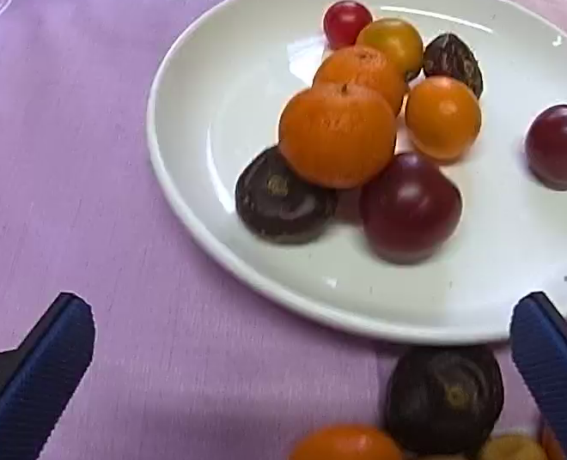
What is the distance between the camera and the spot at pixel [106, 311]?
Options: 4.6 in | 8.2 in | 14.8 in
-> 8.2 in
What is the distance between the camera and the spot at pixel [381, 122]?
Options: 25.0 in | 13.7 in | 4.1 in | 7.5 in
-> 7.5 in
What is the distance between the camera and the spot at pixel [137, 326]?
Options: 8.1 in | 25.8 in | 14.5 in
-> 8.1 in
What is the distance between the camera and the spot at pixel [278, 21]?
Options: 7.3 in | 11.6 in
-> 11.6 in
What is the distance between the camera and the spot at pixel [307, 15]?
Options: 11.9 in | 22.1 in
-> 11.9 in
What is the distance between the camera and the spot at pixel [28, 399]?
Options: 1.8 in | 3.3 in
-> 3.3 in
